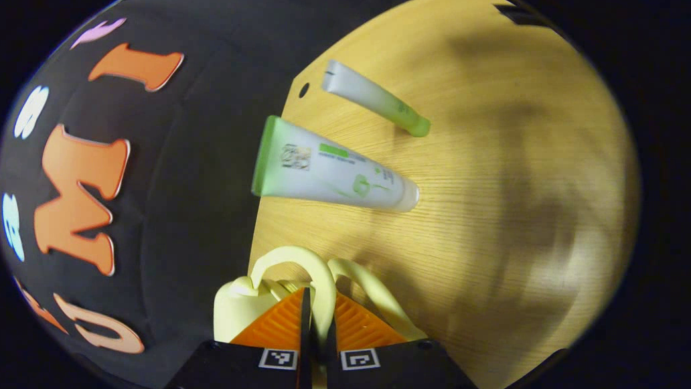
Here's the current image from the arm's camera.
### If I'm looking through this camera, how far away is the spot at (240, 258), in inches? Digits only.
21.8

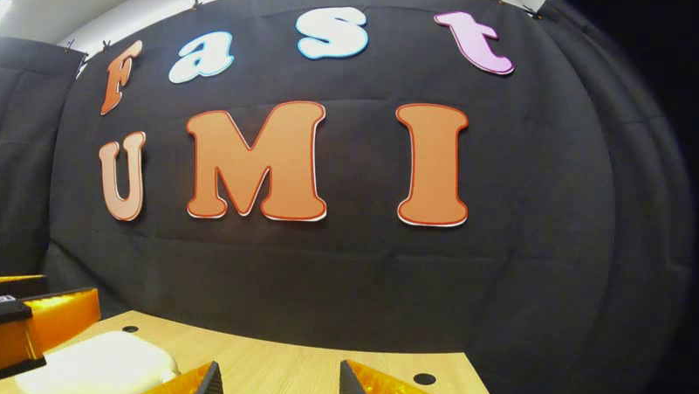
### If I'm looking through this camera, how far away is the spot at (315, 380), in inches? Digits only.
17.8

